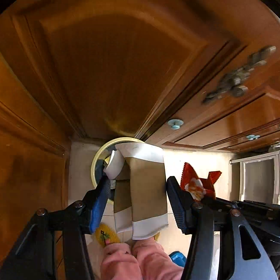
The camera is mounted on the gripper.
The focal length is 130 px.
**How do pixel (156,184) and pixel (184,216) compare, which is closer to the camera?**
Pixel (184,216).

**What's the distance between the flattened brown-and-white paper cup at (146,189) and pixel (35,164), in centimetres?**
30.9cm.

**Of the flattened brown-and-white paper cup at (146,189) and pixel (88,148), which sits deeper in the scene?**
Pixel (88,148).

